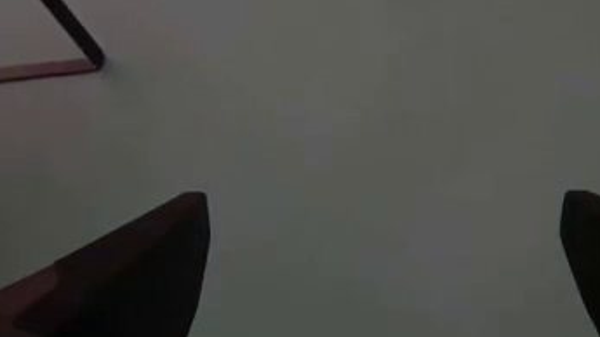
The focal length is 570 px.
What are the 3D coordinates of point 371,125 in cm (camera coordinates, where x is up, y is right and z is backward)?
(1.8, 3.0, -23.3)

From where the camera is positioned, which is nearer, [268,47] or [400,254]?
[400,254]

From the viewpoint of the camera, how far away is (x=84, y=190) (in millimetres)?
262

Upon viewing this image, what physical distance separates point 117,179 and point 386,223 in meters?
0.127

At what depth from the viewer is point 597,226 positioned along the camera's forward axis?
9.2 cm

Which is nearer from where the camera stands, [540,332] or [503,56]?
[540,332]

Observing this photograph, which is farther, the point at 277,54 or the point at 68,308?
the point at 277,54

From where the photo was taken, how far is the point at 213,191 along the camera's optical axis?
0.239 metres

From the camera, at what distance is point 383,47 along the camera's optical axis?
25.7cm

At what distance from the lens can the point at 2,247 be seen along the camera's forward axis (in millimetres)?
257

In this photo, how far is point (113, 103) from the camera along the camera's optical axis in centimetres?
29.3

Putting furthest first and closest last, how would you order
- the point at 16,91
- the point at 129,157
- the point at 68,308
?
the point at 16,91 → the point at 129,157 → the point at 68,308

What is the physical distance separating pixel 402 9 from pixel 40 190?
192 mm

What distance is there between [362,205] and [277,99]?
0.240 ft

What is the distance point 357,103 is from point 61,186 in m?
0.141

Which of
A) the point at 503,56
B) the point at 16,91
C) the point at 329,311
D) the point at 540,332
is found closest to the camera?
the point at 540,332

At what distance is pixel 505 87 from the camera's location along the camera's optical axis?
0.222m

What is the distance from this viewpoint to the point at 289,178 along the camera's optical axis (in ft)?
0.756

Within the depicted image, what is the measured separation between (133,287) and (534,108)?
0.180 m

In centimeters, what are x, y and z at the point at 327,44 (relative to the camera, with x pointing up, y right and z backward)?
(6.1, 1.4, -27.1)

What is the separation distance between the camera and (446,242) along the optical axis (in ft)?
0.634

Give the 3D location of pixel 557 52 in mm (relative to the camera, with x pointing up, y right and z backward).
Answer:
(48, 107, -225)

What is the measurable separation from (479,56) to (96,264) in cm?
19.9
